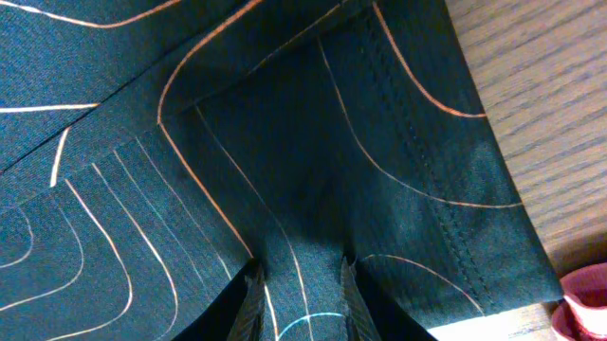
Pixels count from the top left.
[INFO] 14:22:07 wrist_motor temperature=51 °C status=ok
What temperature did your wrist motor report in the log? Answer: Your wrist motor reported 51 °C.
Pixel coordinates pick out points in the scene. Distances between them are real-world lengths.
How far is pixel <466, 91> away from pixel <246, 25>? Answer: 5.4cm.
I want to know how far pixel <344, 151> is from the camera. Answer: 8.2cm.
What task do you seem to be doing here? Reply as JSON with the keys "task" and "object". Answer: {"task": "handling or folding fabric", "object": "dark cloth item with thin curved lines"}
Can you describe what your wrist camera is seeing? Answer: A dark blue piece of cloth with thin, curving lines is spread over a wood-grained surface, with two dark gripper fingertips at the bottom and something red or pink at the lower right.
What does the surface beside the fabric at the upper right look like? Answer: It is brown with a streaky wood grain.
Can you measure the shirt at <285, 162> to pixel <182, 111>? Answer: 3.0cm.
